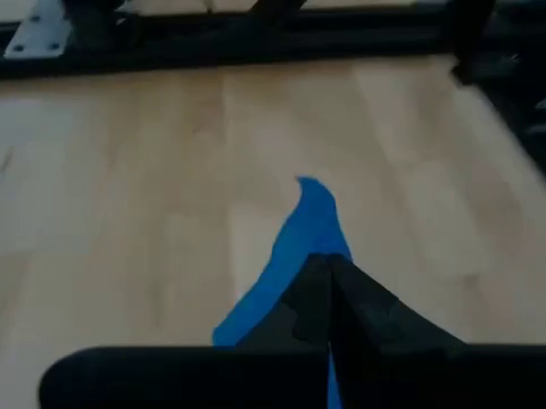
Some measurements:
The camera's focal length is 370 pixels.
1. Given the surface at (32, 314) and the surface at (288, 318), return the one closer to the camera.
surface at (288, 318)
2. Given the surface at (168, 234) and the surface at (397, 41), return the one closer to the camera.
surface at (168, 234)
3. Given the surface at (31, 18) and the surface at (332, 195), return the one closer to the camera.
surface at (332, 195)
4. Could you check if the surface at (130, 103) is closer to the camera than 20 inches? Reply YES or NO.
YES
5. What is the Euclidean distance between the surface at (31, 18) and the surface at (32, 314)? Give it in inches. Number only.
12.0
